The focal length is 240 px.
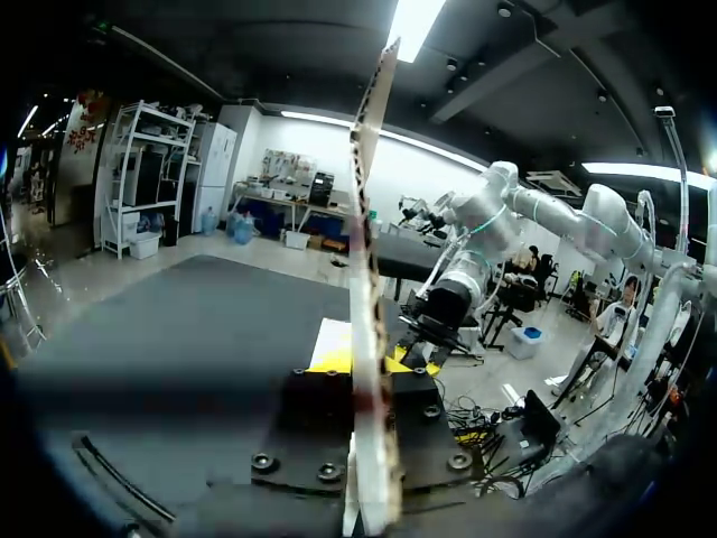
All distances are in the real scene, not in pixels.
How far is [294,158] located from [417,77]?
2.957 metres

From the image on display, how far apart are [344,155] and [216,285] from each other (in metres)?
4.689

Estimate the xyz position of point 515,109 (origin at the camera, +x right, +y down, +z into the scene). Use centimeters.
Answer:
(253.5, -251.1, 262.3)

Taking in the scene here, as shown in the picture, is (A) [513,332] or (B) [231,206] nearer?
(A) [513,332]

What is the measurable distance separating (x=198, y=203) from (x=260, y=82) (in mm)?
2817

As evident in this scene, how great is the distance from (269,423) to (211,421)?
0.238ft

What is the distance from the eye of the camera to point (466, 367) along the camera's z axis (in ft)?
5.539

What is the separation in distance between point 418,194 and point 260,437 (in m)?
5.117

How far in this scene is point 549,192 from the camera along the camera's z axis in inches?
164.96

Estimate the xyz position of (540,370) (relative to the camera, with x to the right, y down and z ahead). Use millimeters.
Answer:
(1880, 1124, 1748)

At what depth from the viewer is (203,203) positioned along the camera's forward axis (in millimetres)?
3226

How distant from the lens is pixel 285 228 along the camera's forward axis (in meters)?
4.352

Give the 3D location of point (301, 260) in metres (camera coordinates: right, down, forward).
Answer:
(-0.865, -0.036, 3.419)

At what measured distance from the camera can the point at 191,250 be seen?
2.598 m

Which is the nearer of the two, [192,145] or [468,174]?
[192,145]

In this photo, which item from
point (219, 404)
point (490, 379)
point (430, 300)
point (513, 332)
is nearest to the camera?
point (219, 404)

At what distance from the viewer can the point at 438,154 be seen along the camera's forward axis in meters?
4.706

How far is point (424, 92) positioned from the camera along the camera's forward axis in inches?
129.75

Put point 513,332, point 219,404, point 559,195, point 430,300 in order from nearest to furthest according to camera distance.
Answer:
point 219,404, point 430,300, point 513,332, point 559,195

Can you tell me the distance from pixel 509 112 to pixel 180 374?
4.679 m

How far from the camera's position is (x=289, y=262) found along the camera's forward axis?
10.497 feet

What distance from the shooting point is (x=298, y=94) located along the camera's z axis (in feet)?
12.382

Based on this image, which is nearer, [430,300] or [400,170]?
[430,300]
